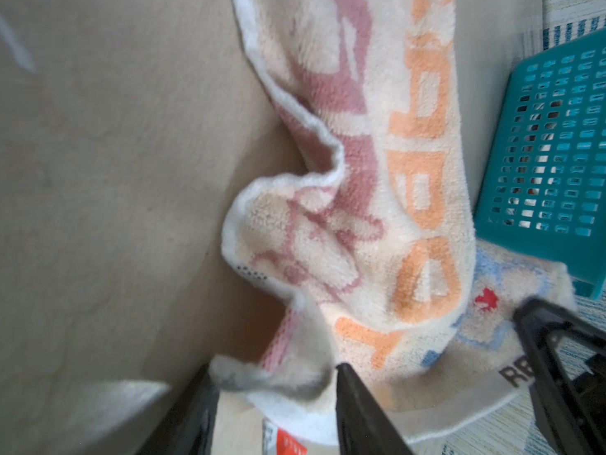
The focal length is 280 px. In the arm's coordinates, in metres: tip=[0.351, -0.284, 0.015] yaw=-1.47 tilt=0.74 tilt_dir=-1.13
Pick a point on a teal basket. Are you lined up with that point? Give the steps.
Teal basket: at (562, 153)
Where the gripper would land, going straight down: (256, 366)
Gap right in the image: about 0.356 m
Gap up in the image: about 0.069 m
Image right, in the arm's axes = (cos(yaw), sin(yaw)) = (cos(-1.47), sin(-1.47)) = (0.101, -0.995)
Image up, in the arm's axes = (-sin(yaw), cos(yaw)) = (0.995, 0.101)
Move = gap right * image right + gap up * image up = 0.356 * (0.101, -0.995) + 0.069 * (0.995, 0.101) = (0.105, -0.347) m
New position = tip + move = (0.351, -0.284) + (0.105, -0.347) = (0.456, -0.631) m
Length of the move = sqrt(0.105^2 + (-0.347)^2) = 0.363 m
Lined up (within 0.02 m)? 0.363 >= 0.02, so no
